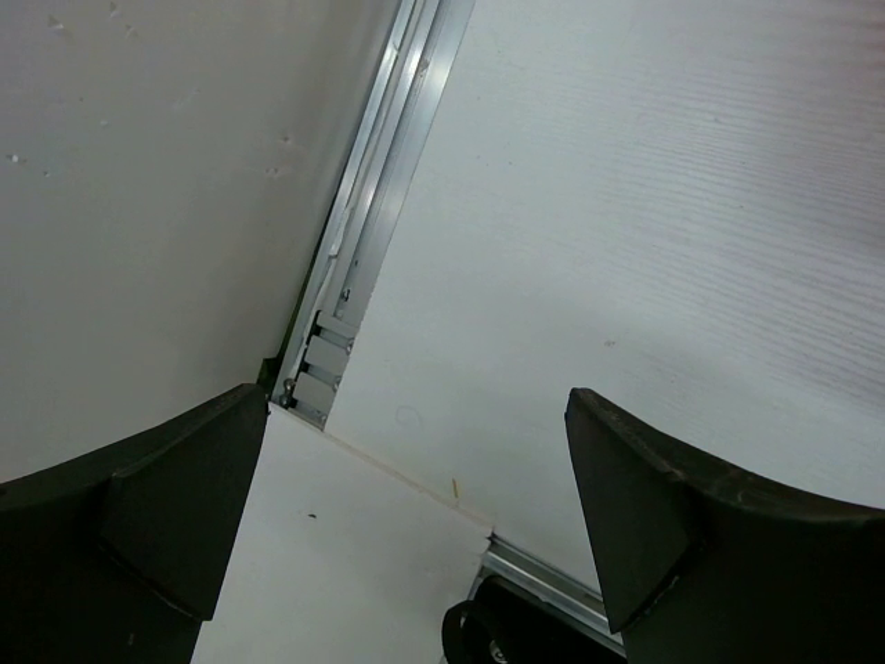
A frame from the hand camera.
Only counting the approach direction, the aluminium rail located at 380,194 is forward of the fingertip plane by 24 cm.
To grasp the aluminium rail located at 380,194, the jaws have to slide left.
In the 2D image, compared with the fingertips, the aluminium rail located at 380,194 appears higher.
